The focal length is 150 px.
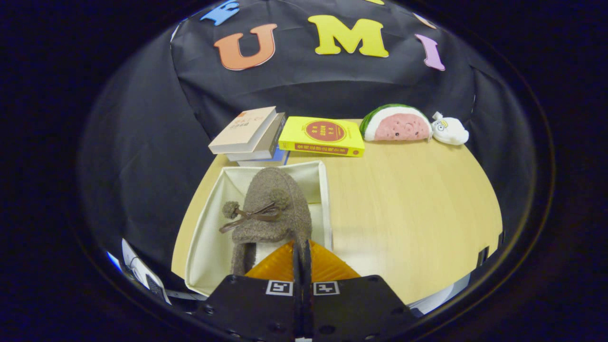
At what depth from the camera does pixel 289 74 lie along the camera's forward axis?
1.896ft

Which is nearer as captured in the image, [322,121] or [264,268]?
[264,268]

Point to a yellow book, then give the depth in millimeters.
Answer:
[323, 135], 470 millimeters

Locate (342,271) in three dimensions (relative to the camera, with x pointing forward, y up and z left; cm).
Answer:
(8.2, -7.7, -2.3)

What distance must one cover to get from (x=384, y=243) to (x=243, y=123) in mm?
582

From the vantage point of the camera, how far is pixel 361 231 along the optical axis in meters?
0.291

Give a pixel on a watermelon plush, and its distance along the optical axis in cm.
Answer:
(397, 124), 43.4 cm

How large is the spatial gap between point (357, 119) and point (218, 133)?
806 mm

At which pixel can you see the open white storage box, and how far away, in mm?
(209,228), 186 mm

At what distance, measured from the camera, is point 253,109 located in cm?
71.1

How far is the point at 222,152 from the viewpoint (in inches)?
16.60

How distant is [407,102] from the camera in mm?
635

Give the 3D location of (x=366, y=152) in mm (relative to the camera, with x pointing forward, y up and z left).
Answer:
(483, 81, -195)

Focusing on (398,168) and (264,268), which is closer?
(264,268)

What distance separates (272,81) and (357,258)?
83.7 cm

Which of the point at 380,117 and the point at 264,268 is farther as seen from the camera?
the point at 380,117

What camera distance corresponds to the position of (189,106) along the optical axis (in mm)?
590

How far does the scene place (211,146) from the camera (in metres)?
0.405

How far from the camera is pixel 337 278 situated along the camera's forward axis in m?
0.074

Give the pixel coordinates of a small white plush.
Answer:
(448, 131)

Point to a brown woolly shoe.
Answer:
(273,209)

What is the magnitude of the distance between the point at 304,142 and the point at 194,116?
2.429 ft
